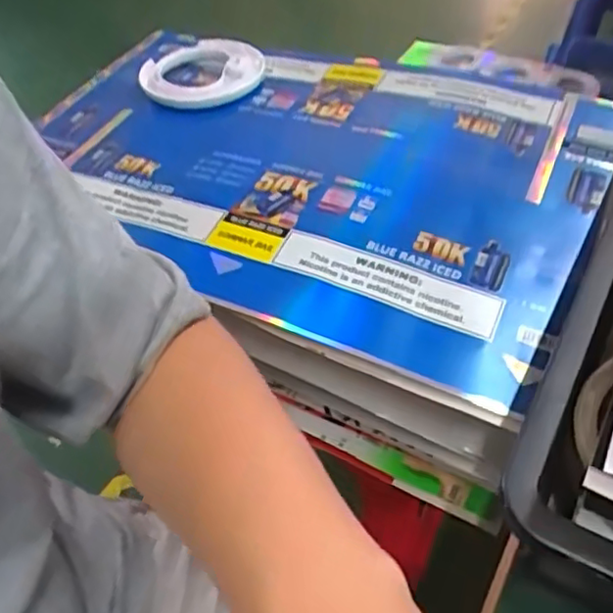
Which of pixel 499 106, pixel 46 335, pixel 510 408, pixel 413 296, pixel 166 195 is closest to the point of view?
pixel 46 335

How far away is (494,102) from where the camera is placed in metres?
0.621

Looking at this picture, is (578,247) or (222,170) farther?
(222,170)

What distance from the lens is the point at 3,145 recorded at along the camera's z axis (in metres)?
0.255

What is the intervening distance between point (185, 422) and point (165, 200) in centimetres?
28.8

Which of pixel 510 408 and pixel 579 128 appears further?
pixel 579 128

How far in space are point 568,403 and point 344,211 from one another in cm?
26.3

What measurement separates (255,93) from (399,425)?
383 mm

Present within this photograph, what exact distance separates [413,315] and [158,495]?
231 mm

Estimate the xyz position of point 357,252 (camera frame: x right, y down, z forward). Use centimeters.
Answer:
(4.1, -4.3, 49.7)

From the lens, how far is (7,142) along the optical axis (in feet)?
0.841

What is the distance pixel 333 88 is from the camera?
0.647 metres

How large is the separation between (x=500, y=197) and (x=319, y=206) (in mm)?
157

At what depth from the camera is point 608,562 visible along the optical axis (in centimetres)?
25.7

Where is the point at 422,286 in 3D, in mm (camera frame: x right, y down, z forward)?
(89, -15, 482)

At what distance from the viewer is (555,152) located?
1.828 feet

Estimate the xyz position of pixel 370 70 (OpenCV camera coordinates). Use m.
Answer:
(0.067, -0.247, 0.659)

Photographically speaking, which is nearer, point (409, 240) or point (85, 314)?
point (85, 314)

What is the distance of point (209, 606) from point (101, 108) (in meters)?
0.532

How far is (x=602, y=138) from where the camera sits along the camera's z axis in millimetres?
585

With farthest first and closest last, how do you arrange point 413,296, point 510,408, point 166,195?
point 166,195, point 413,296, point 510,408

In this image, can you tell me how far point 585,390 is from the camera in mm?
323

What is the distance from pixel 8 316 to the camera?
10.82 inches
